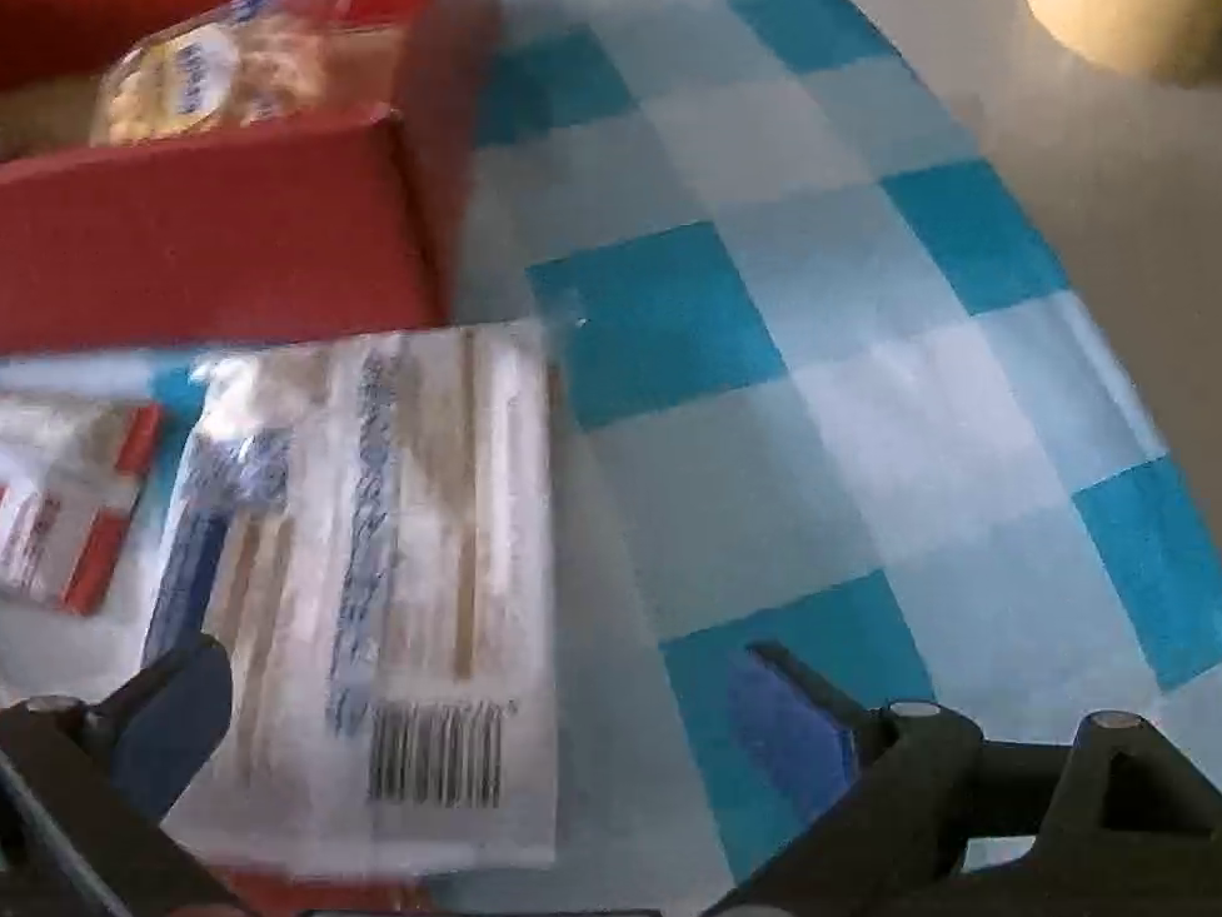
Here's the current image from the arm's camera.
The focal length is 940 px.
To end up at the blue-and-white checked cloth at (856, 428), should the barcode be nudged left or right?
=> Right.
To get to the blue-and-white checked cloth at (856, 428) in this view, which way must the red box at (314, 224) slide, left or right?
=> Right.
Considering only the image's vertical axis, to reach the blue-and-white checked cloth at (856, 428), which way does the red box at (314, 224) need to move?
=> Down.
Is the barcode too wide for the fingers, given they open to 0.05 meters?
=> No.
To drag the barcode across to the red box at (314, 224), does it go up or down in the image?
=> Up.
